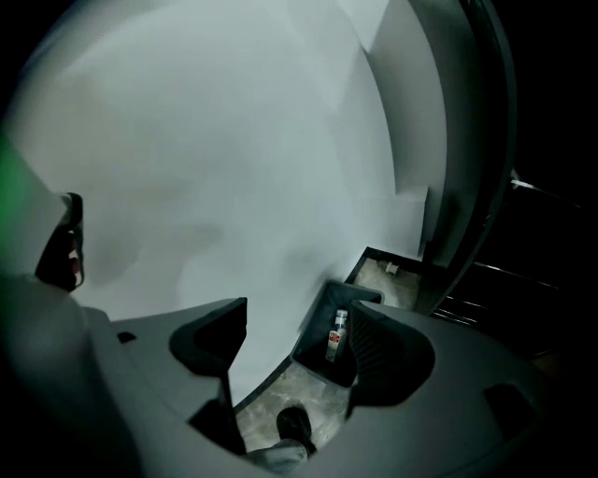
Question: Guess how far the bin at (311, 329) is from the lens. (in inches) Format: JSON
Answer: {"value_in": 15.2}

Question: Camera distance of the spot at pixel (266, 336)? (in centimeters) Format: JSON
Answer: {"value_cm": 36.5}

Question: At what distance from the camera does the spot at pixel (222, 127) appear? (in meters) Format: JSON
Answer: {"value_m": 0.202}

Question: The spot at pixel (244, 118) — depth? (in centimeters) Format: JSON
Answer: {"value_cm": 22.0}

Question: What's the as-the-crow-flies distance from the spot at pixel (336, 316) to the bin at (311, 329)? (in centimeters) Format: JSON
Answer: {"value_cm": 15.0}

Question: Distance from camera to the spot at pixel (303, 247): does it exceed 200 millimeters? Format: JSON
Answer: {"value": true}

